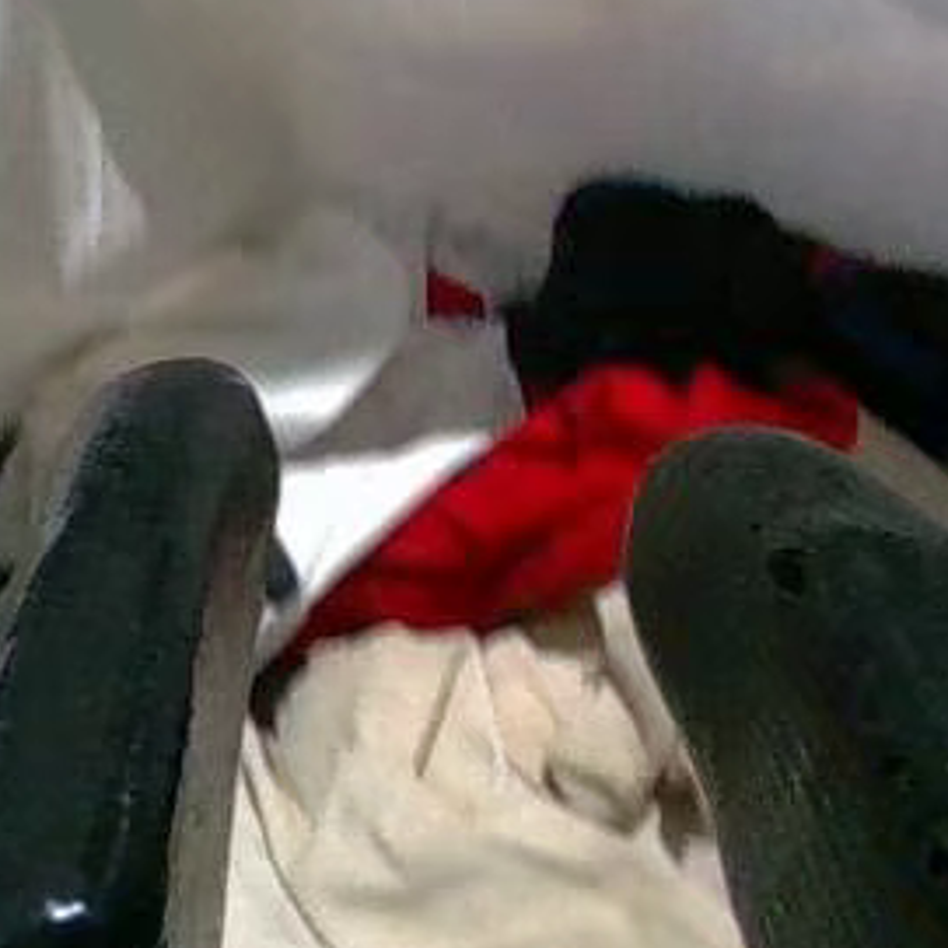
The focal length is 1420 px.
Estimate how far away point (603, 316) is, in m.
0.40
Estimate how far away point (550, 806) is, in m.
0.34
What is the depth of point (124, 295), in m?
0.38
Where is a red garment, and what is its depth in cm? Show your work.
Location: (519, 533)
Edge pixels: (296, 649), (751, 389)
Span in pixels = √((751 − 296)² + (649 − 389)²) = 524 px
True span ≈ 14.5 cm
Distance from the camera = focal length × true span / span in pixels = 1420 × 14.5 / 524 = 39.3 cm
